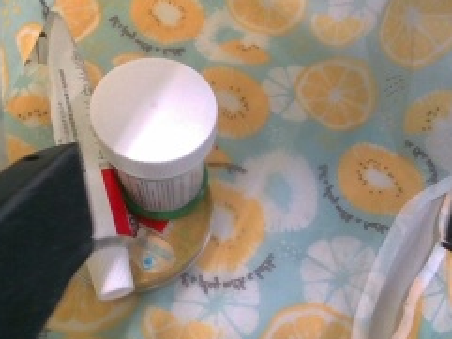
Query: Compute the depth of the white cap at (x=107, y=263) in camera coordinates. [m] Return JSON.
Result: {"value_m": 0.143}
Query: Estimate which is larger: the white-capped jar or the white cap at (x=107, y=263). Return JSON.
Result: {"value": "white-capped jar"}
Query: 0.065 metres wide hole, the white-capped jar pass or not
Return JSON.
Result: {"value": true}
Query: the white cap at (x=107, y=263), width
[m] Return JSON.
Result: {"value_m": 0.013}
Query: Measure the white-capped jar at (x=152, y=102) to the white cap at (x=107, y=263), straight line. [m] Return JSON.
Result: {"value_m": 0.059}
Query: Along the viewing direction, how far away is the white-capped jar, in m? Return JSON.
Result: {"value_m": 0.138}
